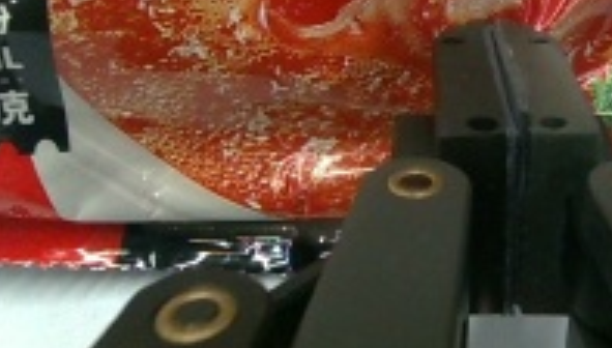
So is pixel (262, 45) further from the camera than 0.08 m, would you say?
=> yep
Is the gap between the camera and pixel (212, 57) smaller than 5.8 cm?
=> nope
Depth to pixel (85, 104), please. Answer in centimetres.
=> 10.9 cm
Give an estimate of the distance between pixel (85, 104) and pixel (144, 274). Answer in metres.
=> 0.027 m
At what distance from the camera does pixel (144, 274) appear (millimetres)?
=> 108 mm
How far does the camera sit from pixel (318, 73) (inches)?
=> 4.1 in
